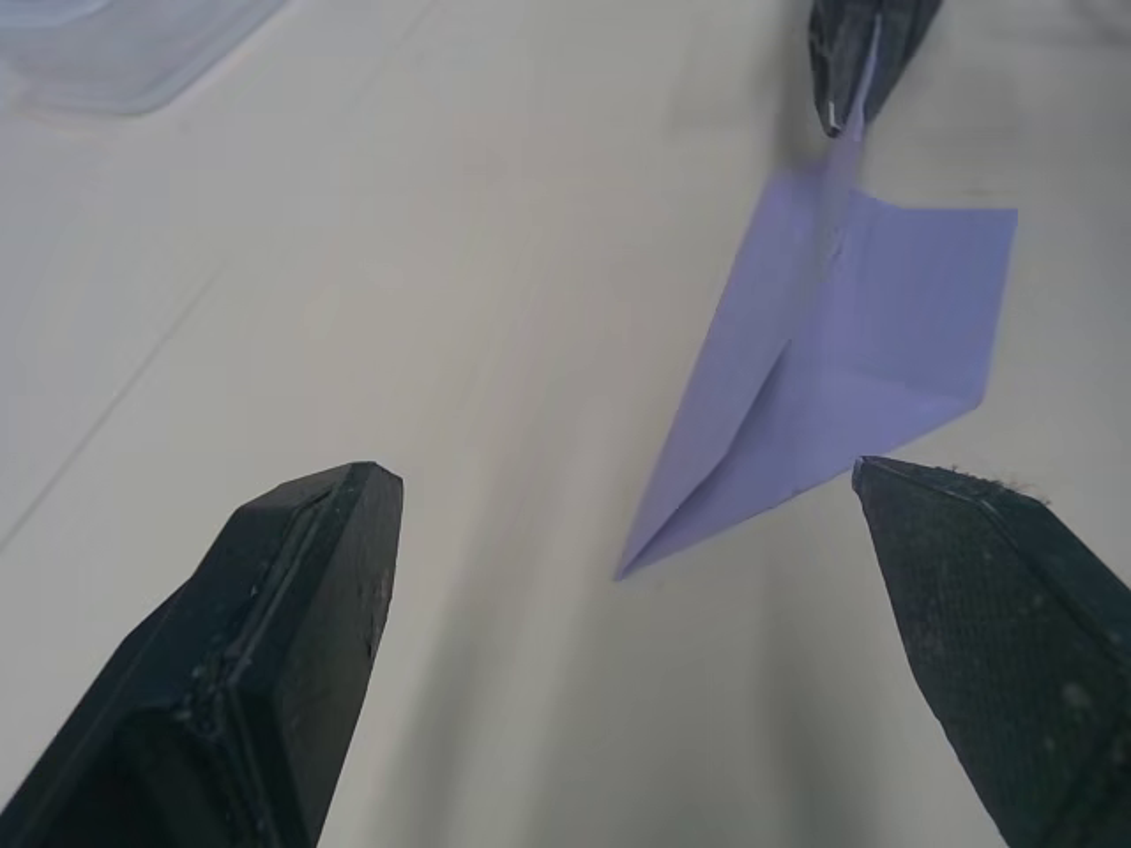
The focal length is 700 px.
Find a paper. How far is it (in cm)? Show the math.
Pixel: (850, 343)
Opposite edges: (712, 324), (953, 418)
Size in pixels = sqrt((953 - 712)**2 + (418 - 324)**2) = 259 px
Real size ~ 7.4 cm
Distance = focal length * real size / size in pixels = 700 * 7.4 / 259 = 20.0 cm
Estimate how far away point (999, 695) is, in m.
0.069
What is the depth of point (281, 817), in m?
0.062
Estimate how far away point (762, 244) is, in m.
0.236
